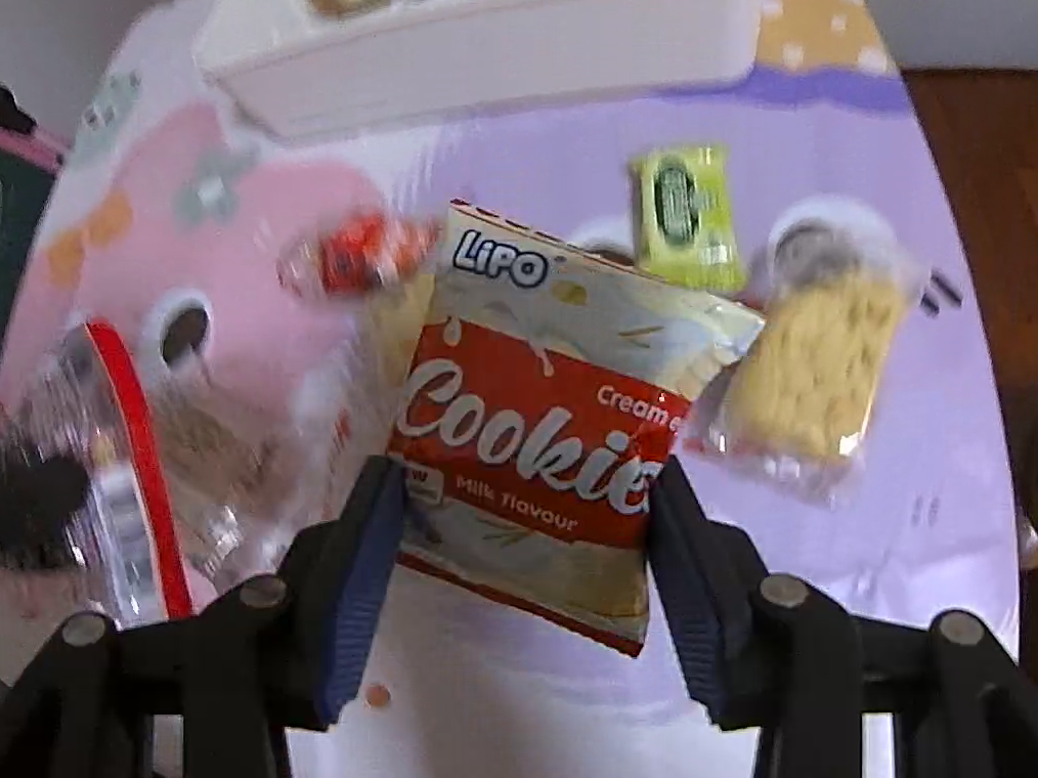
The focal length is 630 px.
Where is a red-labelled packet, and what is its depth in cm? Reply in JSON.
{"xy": [560, 368], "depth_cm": 11.0}
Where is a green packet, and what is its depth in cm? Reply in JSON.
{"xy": [685, 224], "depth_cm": 26.6}
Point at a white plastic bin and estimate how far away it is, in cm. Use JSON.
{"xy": [566, 35], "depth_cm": 27.9}
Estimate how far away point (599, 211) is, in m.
0.30
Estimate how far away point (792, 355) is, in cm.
21.6
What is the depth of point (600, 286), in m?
0.11
